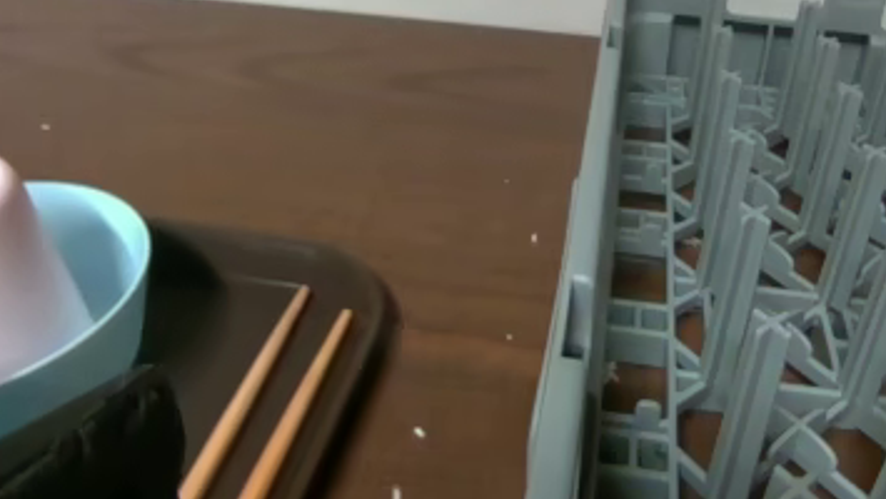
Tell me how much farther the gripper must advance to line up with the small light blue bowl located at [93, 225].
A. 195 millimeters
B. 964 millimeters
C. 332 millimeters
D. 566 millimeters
A
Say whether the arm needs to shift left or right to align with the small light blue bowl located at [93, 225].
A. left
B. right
A
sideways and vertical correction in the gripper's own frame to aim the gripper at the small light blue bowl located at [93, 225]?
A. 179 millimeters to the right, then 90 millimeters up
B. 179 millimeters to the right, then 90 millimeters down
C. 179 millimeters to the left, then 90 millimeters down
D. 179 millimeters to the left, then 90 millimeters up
C
